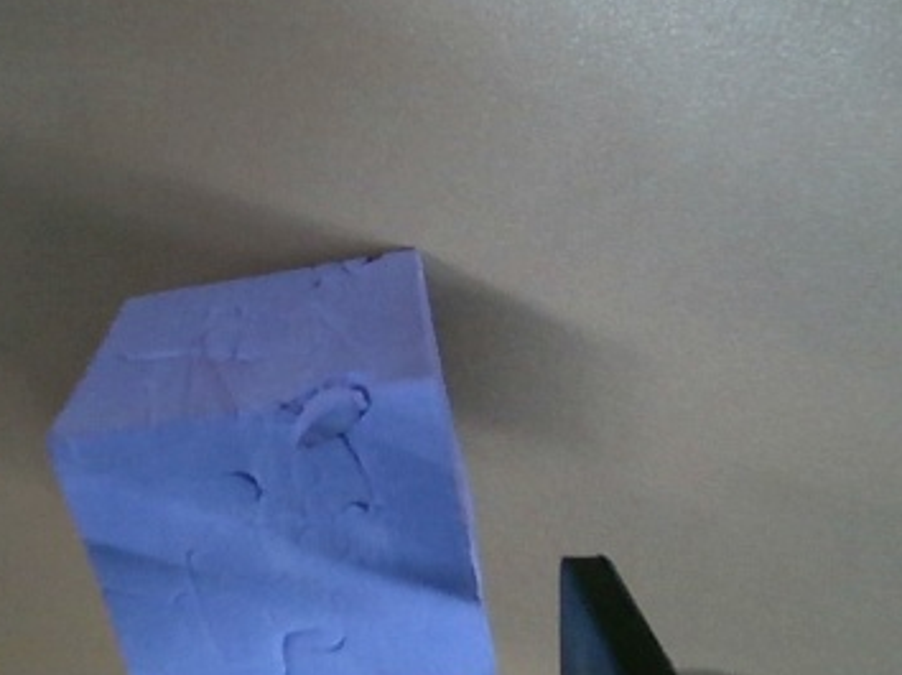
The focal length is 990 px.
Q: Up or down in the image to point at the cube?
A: up
